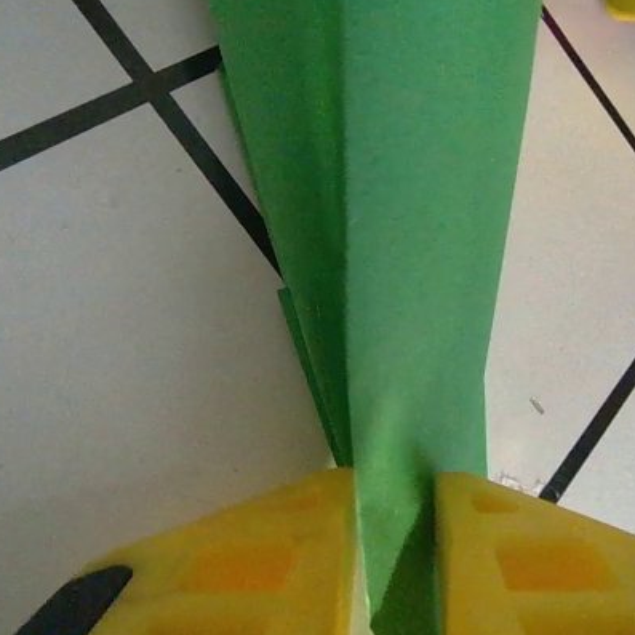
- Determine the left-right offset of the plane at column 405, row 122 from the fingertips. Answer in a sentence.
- To line the gripper up with the plane at column 405, row 122, it needs to move 0.2 cm to the right.
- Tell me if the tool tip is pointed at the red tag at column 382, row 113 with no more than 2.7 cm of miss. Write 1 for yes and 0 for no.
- I don't see the red tag anywhere in the frame.
